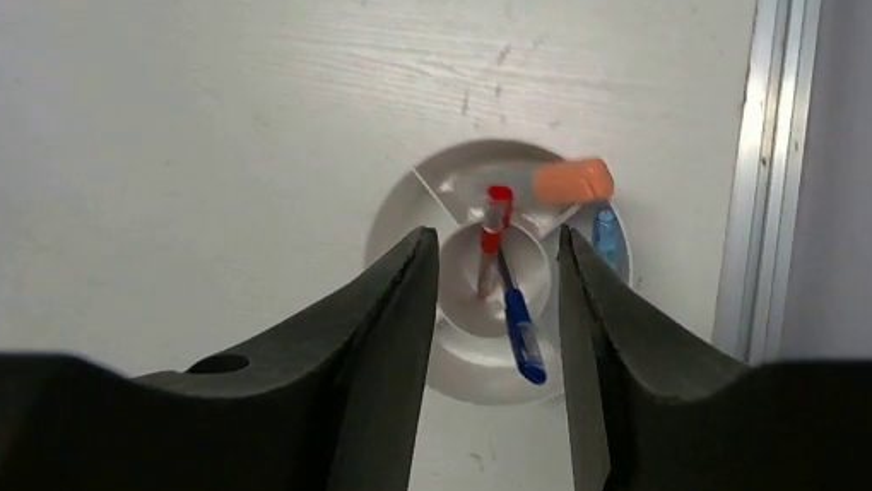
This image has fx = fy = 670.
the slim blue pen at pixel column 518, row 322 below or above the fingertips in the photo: Below.
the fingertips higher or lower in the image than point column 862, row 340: Higher.
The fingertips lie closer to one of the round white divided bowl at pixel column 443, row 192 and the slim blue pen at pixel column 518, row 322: the slim blue pen.
